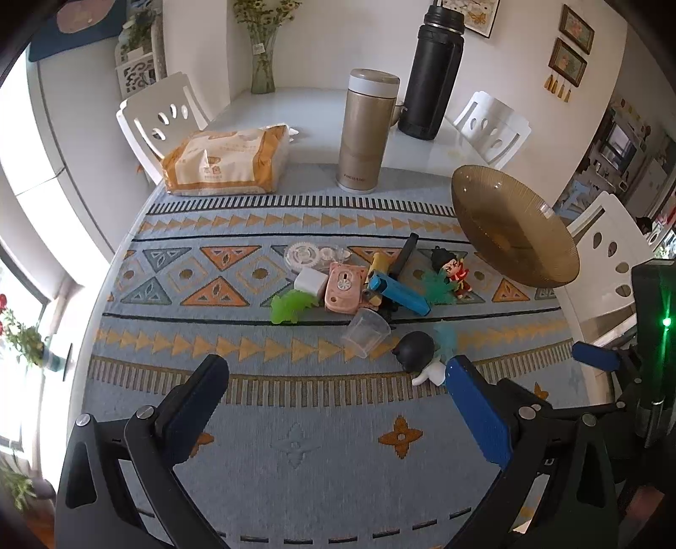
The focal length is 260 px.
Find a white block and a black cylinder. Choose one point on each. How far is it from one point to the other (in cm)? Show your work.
White block: pixel (311, 281), depth ≈ 27.0 cm
Black cylinder: pixel (430, 107), depth ≈ 50.4 cm
Gap in the image plane ≈ 50.1 cm
Depth gap = 50.4 - 27.0 = 23.4 cm
Straight-line distance = sqrt(gap in the image plane^2 + depth gap^2) = sqrt(50.1^2 + 23.4^2) = 55.3 cm
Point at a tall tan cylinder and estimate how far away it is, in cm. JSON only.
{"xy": [372, 90], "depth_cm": 26.2}
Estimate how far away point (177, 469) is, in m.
0.163
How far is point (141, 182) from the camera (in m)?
0.857
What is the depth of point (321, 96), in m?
0.748
